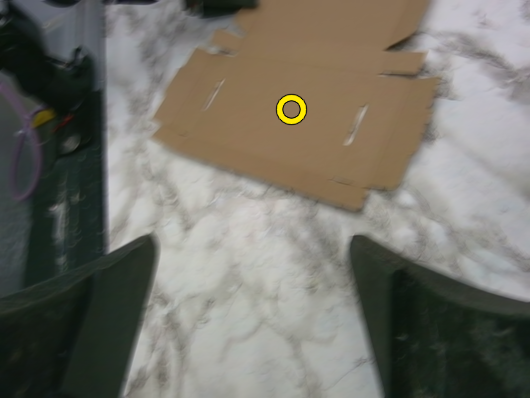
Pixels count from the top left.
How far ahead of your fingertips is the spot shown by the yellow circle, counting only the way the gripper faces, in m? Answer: The gripper's remaining advance to be level with the spot shown by the yellow circle is 0.239 m.
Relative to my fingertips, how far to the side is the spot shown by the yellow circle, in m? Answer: To be in line with the spot shown by the yellow circle, the fingertips should slide 0.039 m right.
